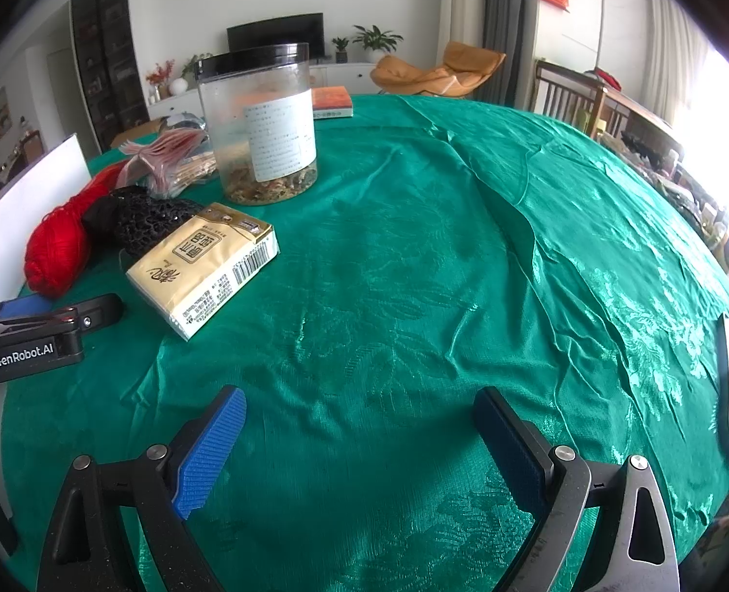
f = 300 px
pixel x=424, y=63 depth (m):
2.142
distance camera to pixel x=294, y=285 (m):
0.156
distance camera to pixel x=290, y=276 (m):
0.161
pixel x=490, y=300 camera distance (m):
0.148
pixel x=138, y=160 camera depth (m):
0.195
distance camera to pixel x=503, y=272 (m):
0.162
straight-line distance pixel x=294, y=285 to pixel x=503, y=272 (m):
0.119
